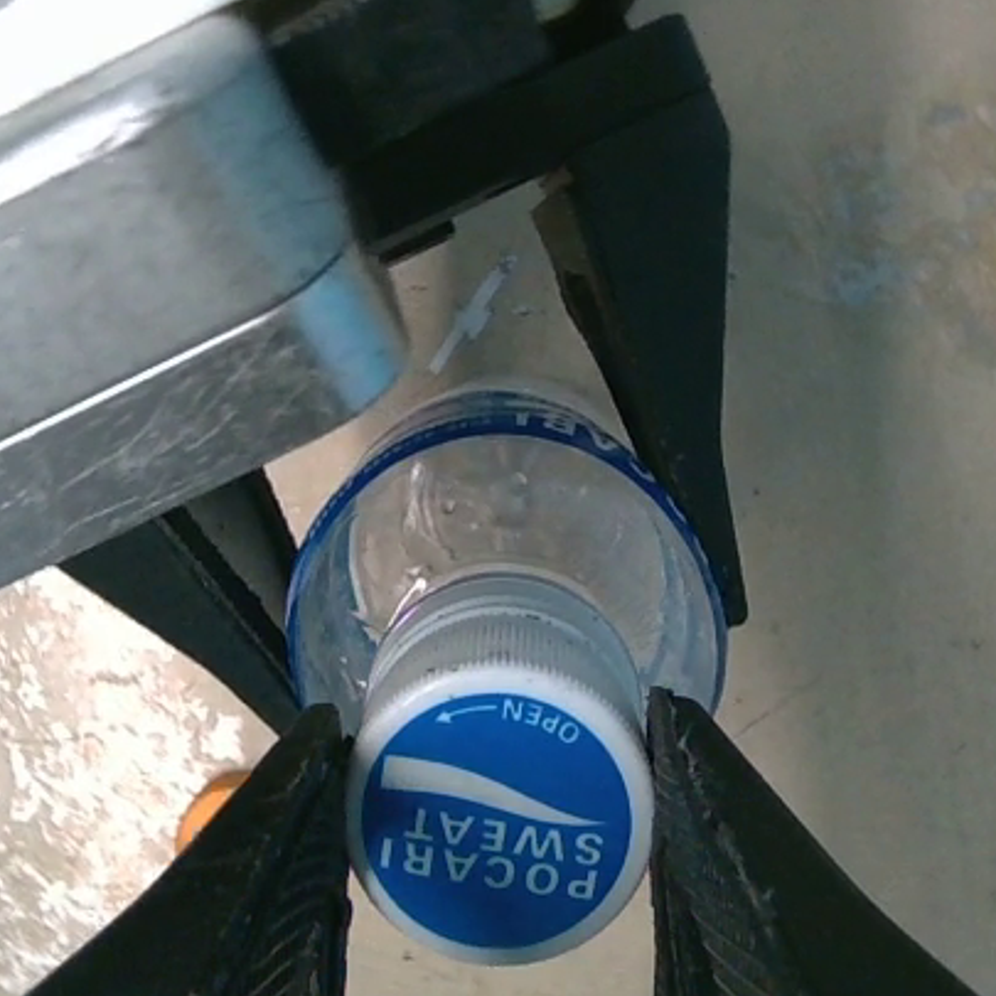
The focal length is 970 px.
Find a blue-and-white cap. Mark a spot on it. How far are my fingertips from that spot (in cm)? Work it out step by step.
Where the fingertips would meet: pixel (502, 750), depth ≈ 9.6 cm
Blue-and-white cap: pixel (500, 778), depth ≈ 8.6 cm
Ahead = object depth - fingertip depth = 8.6 - 9.6 = -1.0 cm
Right of the fingertips ≈ 0.0 cm
Down from the fingertips ≈ -0.1 cm
Distance = √(ahead² + right² + down²) = √((-1.0)² + 0.0² + (-0.1)²) = 1.0 cm
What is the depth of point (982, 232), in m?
0.259
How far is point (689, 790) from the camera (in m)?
0.075
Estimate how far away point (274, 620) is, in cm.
14.2
